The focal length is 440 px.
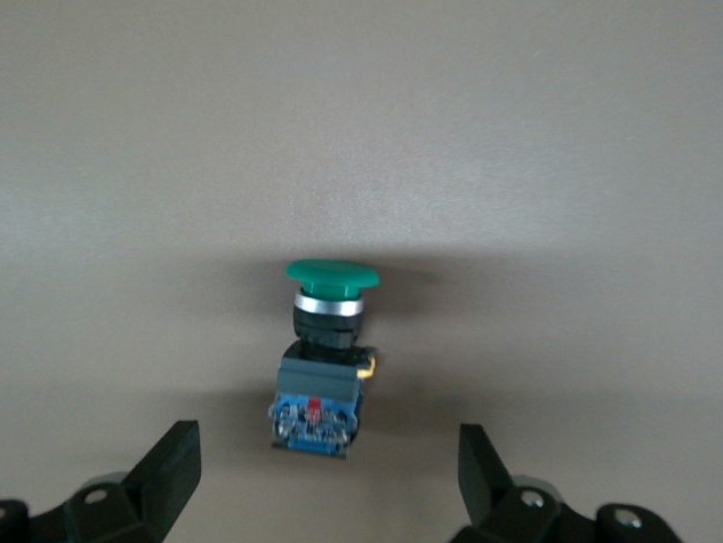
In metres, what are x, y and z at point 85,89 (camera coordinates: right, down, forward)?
(-0.131, -0.086, 0.207)

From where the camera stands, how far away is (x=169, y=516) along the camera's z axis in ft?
0.41

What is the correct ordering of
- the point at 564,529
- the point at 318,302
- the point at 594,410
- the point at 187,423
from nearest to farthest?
the point at 564,529
the point at 187,423
the point at 318,302
the point at 594,410

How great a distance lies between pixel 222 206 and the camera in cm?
20.4

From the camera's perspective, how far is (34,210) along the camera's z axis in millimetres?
213

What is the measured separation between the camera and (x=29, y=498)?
223 millimetres

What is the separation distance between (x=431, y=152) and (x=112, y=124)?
0.15m

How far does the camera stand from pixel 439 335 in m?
0.20

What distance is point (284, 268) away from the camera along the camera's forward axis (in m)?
0.20

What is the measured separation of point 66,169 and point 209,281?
0.290 feet

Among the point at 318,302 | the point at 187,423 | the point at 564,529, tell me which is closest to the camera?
the point at 564,529

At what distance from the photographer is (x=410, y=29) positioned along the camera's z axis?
0.19 meters

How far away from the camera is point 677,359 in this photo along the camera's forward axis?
189mm

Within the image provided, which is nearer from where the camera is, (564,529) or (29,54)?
(564,529)

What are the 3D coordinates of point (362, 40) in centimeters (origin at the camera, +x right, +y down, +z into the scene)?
(0.0, -10.2, 19.4)

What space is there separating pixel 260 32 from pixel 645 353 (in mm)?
222

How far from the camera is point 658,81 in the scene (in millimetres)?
183

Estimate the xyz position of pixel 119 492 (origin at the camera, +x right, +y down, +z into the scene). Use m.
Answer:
(-0.060, 0.055, 0.108)

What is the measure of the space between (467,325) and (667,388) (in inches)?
3.55

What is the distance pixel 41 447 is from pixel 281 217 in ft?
0.56

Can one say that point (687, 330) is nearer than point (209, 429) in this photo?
Yes

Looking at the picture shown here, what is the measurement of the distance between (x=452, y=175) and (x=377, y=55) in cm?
6.2

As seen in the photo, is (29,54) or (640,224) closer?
(640,224)
